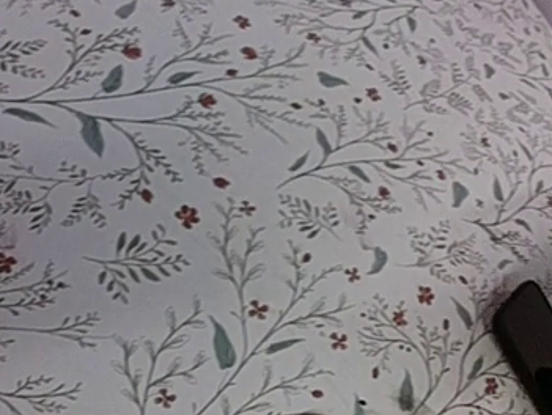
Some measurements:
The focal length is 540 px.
Prompt: Range to the spot at pixel (269, 113)?
Response: 0.44m or so.

Prompt: Need the farther of the spot at pixel (266, 82) and the spot at pixel (431, 27) from the camera.
Response: The spot at pixel (431, 27) is more distant.

Prompt: how far away is the spot at pixel (431, 27) from the spot at pixel (269, 113)
Response: Just about 0.30m.

